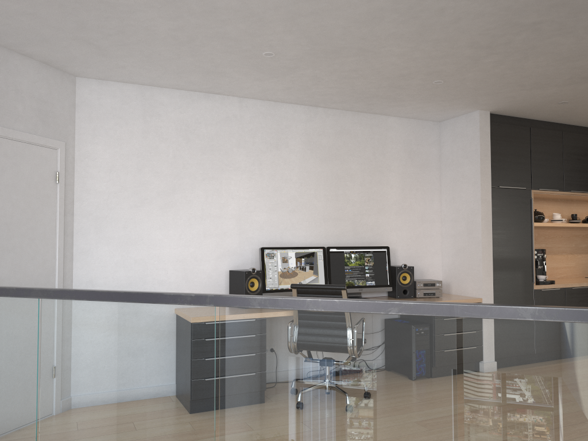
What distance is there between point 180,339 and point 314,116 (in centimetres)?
334

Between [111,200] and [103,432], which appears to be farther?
[111,200]

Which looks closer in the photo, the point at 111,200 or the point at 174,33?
the point at 174,33

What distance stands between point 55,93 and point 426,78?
9.88ft

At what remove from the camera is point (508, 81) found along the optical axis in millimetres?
4357

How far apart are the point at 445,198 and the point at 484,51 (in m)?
2.30

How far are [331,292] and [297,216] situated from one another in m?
1.17

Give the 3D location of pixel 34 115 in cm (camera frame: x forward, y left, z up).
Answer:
(380, 194, 78)

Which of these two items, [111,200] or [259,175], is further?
[259,175]

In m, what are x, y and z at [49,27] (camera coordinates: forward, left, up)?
(3.24, 1.56, 1.23)

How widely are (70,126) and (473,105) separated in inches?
148

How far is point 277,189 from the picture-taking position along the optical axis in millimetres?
4941

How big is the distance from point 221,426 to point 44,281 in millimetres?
2328

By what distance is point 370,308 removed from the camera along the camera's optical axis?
1.99m

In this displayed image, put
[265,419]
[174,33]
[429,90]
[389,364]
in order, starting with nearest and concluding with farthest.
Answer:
[389,364] < [265,419] < [174,33] < [429,90]

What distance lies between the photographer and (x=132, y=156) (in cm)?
438

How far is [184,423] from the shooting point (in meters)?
2.27

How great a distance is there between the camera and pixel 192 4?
9.64ft

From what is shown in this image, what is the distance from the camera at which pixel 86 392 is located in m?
2.46

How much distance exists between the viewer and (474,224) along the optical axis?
5344 millimetres

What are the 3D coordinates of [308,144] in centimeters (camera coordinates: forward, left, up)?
(511, -15, 76)

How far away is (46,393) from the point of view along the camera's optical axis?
254 cm

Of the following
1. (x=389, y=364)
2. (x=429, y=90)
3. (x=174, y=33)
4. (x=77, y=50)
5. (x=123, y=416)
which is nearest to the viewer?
(x=389, y=364)
